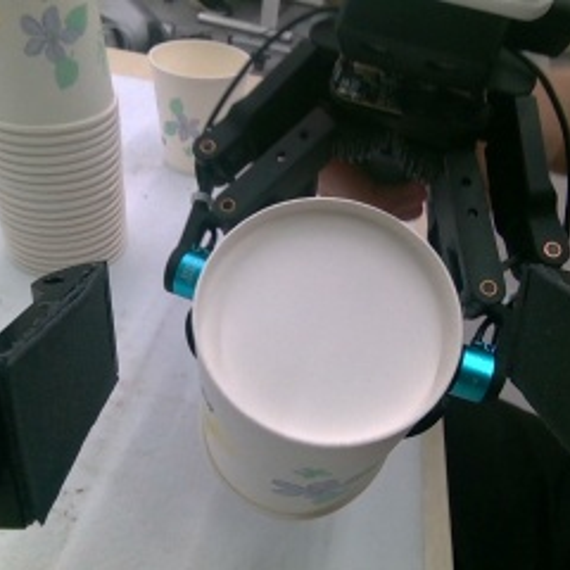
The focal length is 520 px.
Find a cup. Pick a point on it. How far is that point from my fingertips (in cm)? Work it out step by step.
Where the fingertips would meet: pixel (310, 318), depth ≈ 11.4 cm
Cup: pixel (326, 312), depth ≈ 11.1 cm
Ahead = object depth − fingertip depth = 11.1 − 11.4 = -0.3 cm
Right of the fingertips ≈ 0.3 cm
Down from the fingertips ≈ -0.1 cm
Distance = √(ahead² + right² + down²) = √((-0.3)² + 0.3² + (-0.1)²) = 0.4 cm
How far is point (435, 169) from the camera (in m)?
0.165
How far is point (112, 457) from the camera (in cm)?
22.5
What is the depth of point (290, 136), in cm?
16.2
